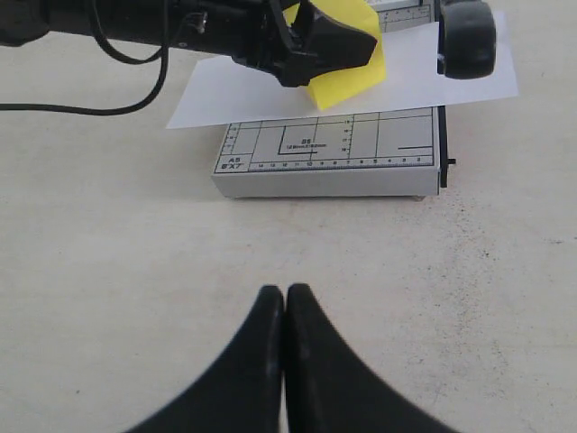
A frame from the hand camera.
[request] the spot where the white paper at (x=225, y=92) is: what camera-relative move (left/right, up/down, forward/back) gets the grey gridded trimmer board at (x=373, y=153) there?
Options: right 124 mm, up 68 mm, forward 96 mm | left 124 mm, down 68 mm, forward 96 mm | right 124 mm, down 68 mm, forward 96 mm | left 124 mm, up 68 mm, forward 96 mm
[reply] left 124 mm, up 68 mm, forward 96 mm
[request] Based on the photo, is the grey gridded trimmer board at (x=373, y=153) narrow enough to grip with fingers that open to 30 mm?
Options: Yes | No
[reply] No
